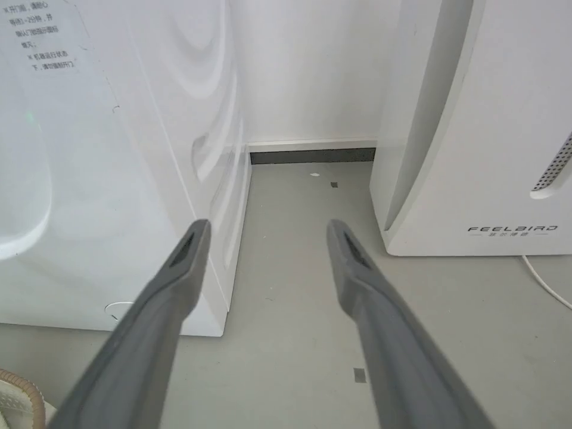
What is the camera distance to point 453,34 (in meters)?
0.332

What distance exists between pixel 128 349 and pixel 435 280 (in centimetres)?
60.0

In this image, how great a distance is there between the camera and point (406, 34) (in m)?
0.429

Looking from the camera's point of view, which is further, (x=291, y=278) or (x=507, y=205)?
(x=291, y=278)

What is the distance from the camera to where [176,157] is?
29.2 centimetres

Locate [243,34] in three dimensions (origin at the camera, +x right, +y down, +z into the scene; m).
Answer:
(-0.091, -0.388, 0.616)

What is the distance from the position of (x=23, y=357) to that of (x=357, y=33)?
89.0 centimetres

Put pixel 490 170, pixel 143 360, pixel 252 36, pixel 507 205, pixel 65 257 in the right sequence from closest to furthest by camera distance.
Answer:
1. pixel 143 360
2. pixel 65 257
3. pixel 490 170
4. pixel 507 205
5. pixel 252 36

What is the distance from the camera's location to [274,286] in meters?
0.568

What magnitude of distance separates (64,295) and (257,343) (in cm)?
30.3

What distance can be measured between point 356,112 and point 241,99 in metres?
0.282

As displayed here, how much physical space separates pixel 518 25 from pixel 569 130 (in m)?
0.163

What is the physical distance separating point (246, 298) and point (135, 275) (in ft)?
0.824

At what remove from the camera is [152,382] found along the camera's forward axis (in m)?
0.058

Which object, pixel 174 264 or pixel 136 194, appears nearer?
pixel 174 264

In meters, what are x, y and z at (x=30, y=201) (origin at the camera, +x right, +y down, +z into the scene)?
(-0.268, -0.014, 0.282)

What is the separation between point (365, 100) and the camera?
2.326 feet

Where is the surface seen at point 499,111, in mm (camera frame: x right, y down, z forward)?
(249, -121, 352)

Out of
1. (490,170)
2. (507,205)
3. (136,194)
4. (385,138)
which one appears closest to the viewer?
(136,194)

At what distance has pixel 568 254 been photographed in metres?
0.561

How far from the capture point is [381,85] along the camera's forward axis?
2.239ft

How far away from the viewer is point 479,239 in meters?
0.535

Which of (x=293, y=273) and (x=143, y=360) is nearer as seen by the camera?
(x=143, y=360)
